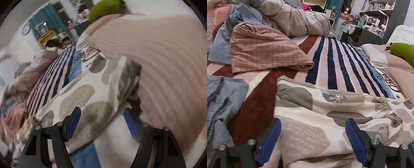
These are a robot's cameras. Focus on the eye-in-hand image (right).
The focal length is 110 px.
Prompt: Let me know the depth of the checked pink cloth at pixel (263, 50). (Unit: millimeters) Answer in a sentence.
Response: The distance between the lens and the checked pink cloth at pixel (263, 50) is 286 millimeters.

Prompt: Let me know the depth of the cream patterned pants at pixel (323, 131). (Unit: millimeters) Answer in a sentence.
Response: The distance between the lens and the cream patterned pants at pixel (323, 131) is 144 millimeters.

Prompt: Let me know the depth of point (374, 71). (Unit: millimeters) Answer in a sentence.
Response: The distance between the lens and point (374, 71) is 645 millimeters.

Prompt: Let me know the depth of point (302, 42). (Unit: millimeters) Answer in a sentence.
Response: The distance between the lens and point (302, 42) is 721 millimeters.

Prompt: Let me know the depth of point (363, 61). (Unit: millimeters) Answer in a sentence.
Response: The distance between the lens and point (363, 61) is 779 millimeters.

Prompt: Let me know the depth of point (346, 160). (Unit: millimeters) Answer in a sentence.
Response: The distance between the lens and point (346, 160) is 118 millimeters.

